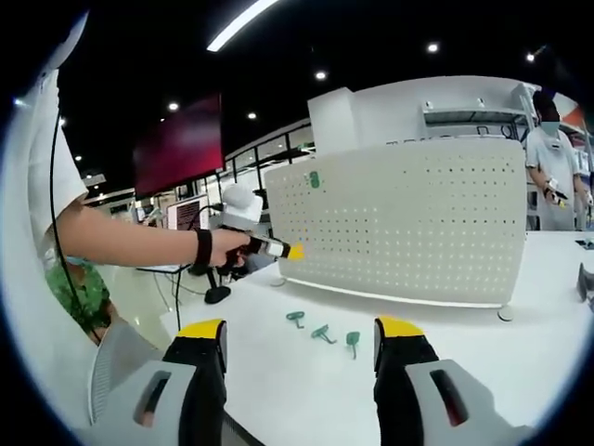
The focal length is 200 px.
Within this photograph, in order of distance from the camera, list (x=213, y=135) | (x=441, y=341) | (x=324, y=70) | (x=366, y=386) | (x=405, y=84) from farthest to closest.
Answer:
(x=324, y=70)
(x=405, y=84)
(x=213, y=135)
(x=441, y=341)
(x=366, y=386)

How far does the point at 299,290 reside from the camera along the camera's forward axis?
1.911ft

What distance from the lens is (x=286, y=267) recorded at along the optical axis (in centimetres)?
65.5

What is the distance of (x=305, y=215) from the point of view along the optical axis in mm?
549

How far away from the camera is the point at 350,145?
2530 millimetres

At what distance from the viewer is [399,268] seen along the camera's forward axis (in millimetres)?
414

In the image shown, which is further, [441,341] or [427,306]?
[427,306]

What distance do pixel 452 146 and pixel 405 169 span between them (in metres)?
0.121

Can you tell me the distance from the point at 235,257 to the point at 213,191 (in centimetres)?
600.8

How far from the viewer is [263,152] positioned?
4559 millimetres

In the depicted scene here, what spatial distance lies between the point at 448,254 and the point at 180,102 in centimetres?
387.2

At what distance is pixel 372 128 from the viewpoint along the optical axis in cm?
248.8

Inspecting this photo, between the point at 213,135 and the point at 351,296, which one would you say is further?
the point at 213,135

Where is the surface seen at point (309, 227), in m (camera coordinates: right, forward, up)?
(0.027, 0.550, 0.008)

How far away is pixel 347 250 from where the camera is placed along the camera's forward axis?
1.613 ft

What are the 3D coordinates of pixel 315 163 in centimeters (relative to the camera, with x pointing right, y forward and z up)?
(3.9, 48.7, 17.3)

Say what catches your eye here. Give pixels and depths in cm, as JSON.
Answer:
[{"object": "pegboard", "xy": [408, 218], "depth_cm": 37.5}, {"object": "white table", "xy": [445, 325], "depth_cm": 28.7}]

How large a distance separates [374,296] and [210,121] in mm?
844
